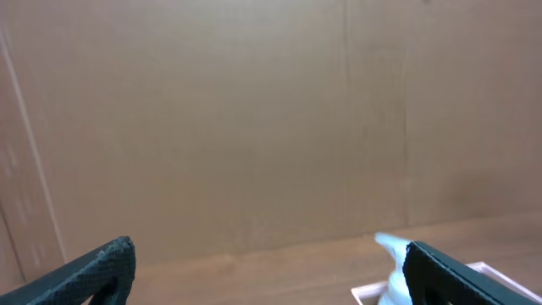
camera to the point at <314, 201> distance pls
0.650 meters, roughly.
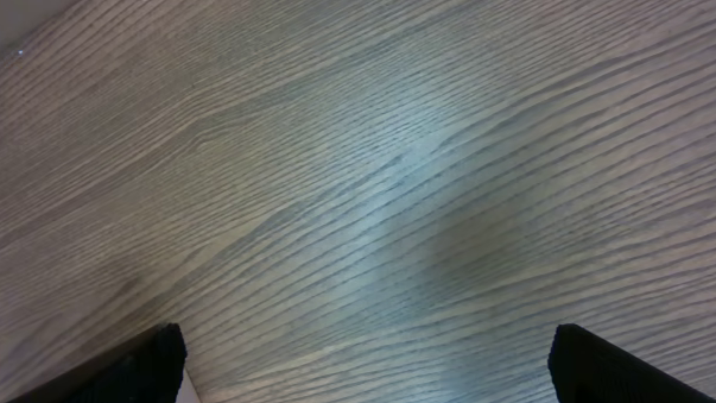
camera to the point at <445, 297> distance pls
0.299 meters, roughly.
